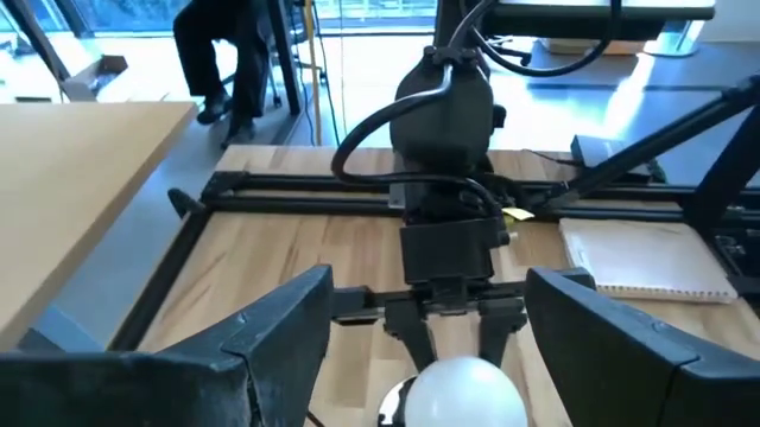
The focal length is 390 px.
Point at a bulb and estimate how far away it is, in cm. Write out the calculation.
Position in the image: (463, 393)
Edge pixels: (409, 392), (517, 392)
Size in pixels = 517 - 409 = 108 px
Real size ≈ 5.3 cm
Distance from the camera = focal length * real size / size in pixels = 390 * 5.3 / 108 = 19.1 cm
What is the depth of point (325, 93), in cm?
247.5
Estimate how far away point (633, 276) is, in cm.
47.1
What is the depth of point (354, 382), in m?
0.404
